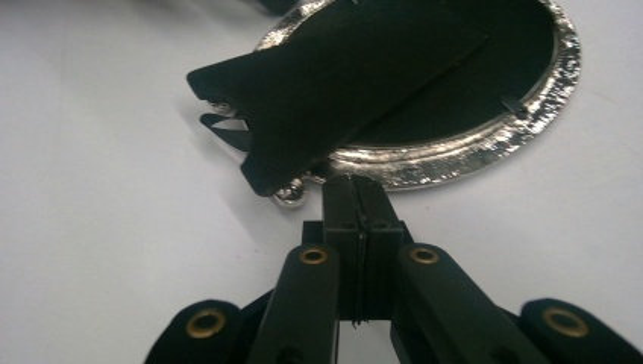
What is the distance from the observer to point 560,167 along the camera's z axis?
136 millimetres

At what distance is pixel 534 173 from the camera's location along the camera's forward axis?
0.443ft

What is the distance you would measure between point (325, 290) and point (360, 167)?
0.201 feet

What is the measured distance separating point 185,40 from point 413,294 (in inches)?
6.90

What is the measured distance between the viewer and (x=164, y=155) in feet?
0.458

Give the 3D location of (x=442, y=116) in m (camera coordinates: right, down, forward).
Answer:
(0.048, -0.026, 0.131)

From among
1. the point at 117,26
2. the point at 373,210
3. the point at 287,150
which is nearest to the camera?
the point at 373,210

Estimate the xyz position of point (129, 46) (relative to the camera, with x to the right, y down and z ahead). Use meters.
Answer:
(-0.102, -0.072, 0.174)

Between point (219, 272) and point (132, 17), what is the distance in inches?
6.30

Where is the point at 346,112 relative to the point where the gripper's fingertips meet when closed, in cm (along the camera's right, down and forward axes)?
(0.0, -3.1, 0.3)

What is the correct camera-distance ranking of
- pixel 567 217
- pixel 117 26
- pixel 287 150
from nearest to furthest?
pixel 287 150 < pixel 567 217 < pixel 117 26

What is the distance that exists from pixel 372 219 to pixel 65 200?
124 mm

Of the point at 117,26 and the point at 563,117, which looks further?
the point at 117,26

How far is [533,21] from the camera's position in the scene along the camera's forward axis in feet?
0.554

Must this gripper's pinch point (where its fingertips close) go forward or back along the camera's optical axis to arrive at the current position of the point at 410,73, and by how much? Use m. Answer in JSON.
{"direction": "forward", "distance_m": 0.026}

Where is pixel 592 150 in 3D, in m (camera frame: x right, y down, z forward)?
(0.116, -0.013, 0.140)

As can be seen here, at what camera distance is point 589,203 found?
12.8cm

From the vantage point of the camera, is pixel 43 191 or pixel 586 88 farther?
pixel 586 88

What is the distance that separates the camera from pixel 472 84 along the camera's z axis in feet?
0.482

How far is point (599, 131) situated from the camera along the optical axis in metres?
0.146

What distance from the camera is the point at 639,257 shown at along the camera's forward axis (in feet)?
0.387

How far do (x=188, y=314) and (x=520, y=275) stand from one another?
4.35 inches

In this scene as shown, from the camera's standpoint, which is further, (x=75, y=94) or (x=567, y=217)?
(x=75, y=94)

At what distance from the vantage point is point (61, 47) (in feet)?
0.568

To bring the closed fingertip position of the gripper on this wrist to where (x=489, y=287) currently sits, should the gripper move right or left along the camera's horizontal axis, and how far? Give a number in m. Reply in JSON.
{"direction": "right", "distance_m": 0.049}

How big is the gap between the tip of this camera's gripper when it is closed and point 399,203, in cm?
2.3

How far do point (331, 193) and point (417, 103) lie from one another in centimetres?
6.7
